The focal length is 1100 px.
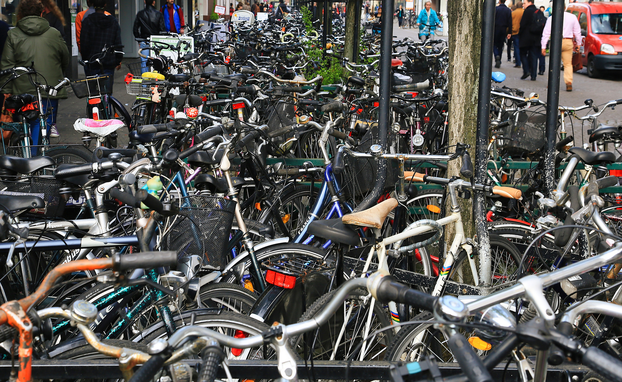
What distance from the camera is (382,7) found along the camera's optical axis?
862cm

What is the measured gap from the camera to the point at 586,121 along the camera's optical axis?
20.9m

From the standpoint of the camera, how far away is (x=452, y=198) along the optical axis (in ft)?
20.8

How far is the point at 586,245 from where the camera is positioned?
673cm

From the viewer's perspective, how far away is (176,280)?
475 centimetres

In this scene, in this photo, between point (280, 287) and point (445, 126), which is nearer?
point (280, 287)

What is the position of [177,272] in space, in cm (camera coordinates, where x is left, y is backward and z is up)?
(59, -482, -36)

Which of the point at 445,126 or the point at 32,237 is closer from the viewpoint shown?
the point at 32,237

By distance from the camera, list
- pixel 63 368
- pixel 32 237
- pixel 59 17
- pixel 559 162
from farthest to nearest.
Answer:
pixel 59 17, pixel 559 162, pixel 32 237, pixel 63 368

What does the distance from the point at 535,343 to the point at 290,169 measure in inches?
274

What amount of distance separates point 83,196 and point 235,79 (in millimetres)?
5258

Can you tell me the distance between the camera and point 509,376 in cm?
411

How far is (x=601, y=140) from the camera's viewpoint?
9617 mm

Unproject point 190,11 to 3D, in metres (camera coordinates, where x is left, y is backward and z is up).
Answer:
(5.58, -51.00, 8.36)

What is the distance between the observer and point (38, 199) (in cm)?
556

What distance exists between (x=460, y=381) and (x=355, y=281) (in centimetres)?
67

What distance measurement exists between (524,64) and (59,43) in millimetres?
19281

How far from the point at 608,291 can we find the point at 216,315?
6.69ft

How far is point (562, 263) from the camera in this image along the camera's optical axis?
6.53 m

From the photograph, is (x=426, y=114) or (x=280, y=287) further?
(x=426, y=114)

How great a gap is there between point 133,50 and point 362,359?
32090 millimetres

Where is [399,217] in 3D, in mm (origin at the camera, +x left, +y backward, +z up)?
(-599, -7426, -179)

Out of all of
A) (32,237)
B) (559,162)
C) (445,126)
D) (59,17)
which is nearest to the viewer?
(32,237)
